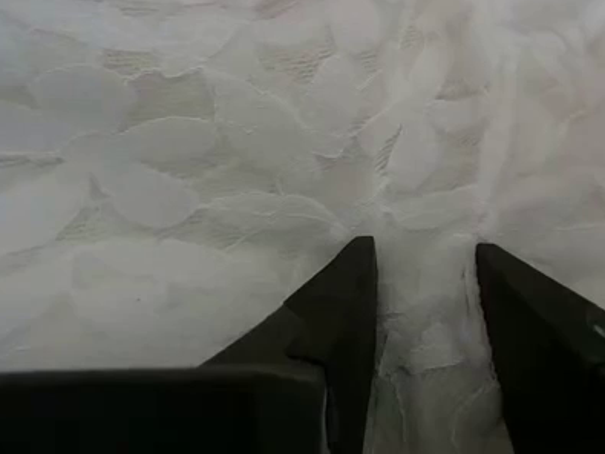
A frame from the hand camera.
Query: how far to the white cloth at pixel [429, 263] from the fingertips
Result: I'd put it at 6mm.
